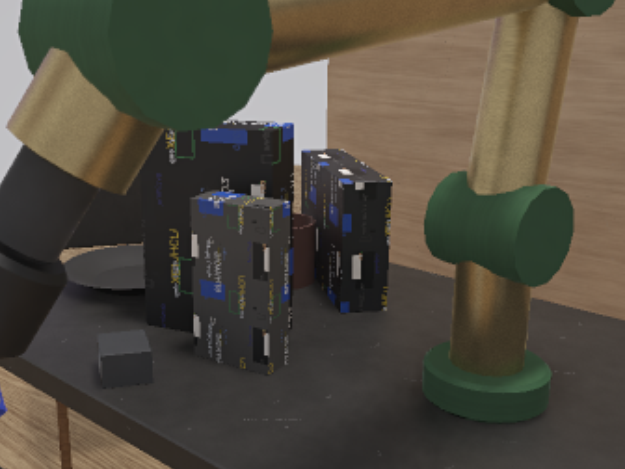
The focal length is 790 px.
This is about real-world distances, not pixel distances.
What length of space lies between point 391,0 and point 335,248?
509 millimetres

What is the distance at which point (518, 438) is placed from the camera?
2.224 feet

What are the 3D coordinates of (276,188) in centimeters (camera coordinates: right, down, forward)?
(-3.7, -4.6, 80.4)

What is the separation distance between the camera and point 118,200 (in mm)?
2306

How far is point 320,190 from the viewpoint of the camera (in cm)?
100.9

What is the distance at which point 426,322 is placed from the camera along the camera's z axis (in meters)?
0.921

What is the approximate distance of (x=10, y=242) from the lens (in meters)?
0.355

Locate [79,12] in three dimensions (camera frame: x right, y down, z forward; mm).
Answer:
(-98, -93, 326)

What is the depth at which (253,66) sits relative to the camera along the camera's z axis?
1.177ft

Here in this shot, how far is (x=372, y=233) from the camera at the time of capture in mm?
924

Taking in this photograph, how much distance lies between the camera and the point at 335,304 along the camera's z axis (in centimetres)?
96.0

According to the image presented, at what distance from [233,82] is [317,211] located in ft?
2.242

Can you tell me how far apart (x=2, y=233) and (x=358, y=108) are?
1.093 metres

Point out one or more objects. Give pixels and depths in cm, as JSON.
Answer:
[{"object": "box", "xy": [240, 280], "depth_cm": 76.3}, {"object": "block", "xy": [125, 358], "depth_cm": 73.5}]
